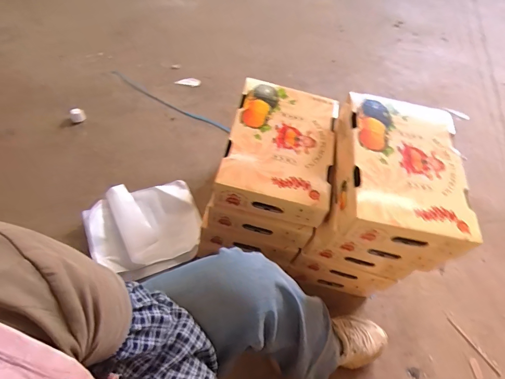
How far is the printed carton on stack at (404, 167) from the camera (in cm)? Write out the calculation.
Edges: (401, 101), (401, 258)
Physical size: about 31.3 cm
Apparent size = 258 - 101 = 157 px
Focal length: about 350 px
Depth = focal length * physical size / apparent size = 350 * 31.3 / 157 = 69.8 cm
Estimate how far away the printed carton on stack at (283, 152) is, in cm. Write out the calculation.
Edges: (299, 90), (265, 216)
Physical size: about 27.9 cm
Apparent size = sqrt((299 - 265)^2 + (216 - 90)^2) = 131 px
Depth = focal length * physical size / apparent size = 350 * 27.9 / 131 = 74.5 cm
